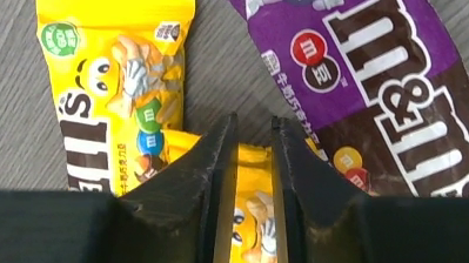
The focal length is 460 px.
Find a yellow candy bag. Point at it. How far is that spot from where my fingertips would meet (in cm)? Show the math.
Where the fingertips would meet: at (251, 130), depth ≈ 14.9 cm
Yellow candy bag: at (111, 34), depth ≈ 16.8 cm
Ahead = object depth − fingertip depth = 16.8 − 14.9 = 1.9 cm
Right of the fingertips ≈ -5.2 cm
Down from the fingertips ≈ -3.3 cm
Total distance = √(ahead² + right² + down²) = √(1.9² + (-5.2)² + (-3.3)²) = 6.4 cm
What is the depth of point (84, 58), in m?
0.172
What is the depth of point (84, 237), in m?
0.035
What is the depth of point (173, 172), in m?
0.096
